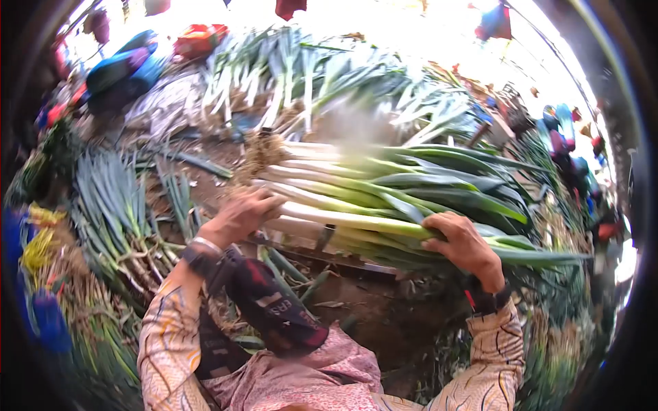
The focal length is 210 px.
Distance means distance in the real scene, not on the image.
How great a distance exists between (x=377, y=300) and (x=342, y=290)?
0.512ft

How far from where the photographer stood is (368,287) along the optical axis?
2.714 feet

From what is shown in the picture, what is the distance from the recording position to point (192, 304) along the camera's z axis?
0.775 feet

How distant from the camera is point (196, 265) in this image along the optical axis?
26.0 centimetres

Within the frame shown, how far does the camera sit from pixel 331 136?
997 millimetres

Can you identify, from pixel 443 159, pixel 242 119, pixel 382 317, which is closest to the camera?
pixel 443 159

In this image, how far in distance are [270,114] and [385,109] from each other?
0.627 m

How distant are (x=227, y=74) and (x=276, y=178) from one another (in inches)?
41.69

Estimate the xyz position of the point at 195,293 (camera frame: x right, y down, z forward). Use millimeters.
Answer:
(-194, 139, 249)

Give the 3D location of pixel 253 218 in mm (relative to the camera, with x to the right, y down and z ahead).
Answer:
(-116, 30, 331)

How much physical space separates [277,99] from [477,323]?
3.945 ft

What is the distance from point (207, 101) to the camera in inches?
39.28

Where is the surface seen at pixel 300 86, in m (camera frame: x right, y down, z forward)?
(-0.136, -0.639, 1.060)

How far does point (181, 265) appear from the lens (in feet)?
0.818

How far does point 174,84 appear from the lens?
1107 mm

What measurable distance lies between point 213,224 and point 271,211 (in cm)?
10.7

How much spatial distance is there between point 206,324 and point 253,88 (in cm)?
116.1

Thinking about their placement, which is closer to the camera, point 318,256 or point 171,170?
point 318,256

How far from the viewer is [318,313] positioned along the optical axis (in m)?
0.712

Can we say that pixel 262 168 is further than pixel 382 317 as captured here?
No

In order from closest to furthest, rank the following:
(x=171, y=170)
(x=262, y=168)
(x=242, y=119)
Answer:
(x=262, y=168), (x=171, y=170), (x=242, y=119)

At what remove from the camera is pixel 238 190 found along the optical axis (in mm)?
361

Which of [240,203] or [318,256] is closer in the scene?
[240,203]
